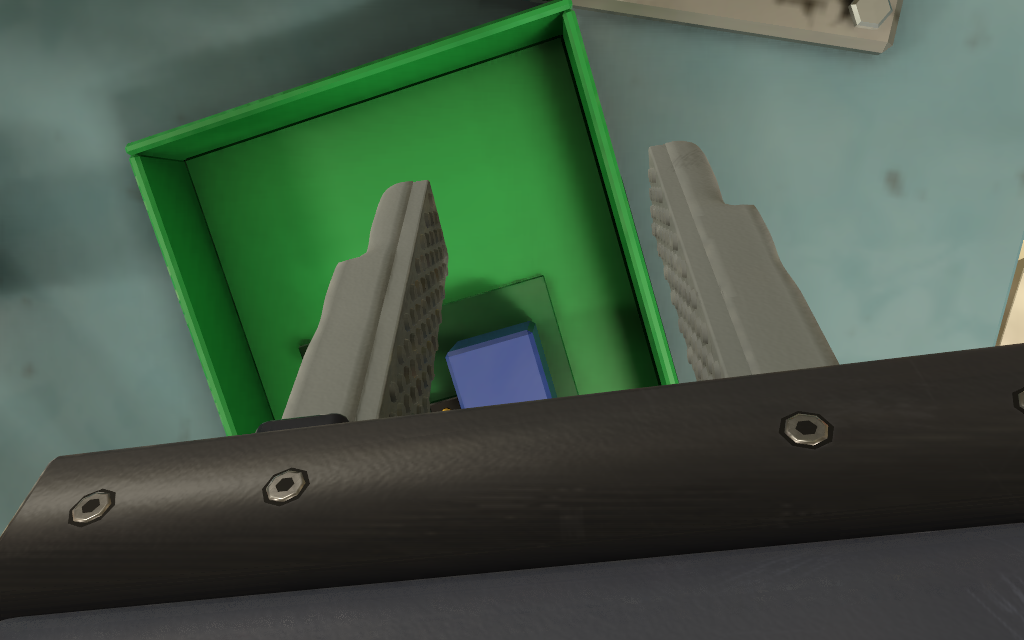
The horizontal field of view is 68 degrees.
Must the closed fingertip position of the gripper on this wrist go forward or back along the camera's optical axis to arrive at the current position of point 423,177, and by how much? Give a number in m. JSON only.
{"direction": "forward", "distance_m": 0.122}

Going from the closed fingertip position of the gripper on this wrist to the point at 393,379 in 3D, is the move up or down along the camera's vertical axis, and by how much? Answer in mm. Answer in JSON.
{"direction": "down", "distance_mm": 34}

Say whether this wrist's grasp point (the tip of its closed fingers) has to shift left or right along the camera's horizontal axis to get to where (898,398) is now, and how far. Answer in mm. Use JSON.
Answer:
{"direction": "right", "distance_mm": 30}

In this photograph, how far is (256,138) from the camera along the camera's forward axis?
11.29 inches

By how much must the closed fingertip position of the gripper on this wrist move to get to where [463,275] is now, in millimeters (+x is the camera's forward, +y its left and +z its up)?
(126, 25, -8)

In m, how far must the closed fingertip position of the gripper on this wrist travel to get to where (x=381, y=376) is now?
0.068

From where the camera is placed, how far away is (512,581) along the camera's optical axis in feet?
0.204

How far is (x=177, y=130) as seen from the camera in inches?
10.13

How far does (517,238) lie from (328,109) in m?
0.085

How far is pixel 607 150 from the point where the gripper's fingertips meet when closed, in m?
0.094

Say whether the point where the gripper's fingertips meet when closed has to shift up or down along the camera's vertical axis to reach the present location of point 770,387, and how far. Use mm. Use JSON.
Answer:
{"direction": "down", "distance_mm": 32}

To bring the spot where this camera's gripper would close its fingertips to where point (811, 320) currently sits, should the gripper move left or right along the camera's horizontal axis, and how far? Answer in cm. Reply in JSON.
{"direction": "right", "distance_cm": 3.4}

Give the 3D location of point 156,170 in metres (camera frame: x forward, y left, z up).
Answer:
(0.269, 0.127, 0.053)

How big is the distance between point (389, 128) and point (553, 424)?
22.8 cm

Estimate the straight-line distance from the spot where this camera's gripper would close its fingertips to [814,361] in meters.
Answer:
0.080

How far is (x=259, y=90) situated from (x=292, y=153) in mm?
28

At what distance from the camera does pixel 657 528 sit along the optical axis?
0.210ft

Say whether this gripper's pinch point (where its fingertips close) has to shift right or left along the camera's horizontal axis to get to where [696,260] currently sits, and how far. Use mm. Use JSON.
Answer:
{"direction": "right", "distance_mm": 22}

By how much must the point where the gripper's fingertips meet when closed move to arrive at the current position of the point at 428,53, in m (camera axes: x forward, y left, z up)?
(0.086, 0.034, 0.063)

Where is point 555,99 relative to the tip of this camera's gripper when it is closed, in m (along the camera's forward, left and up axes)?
(0.115, -0.009, 0.056)
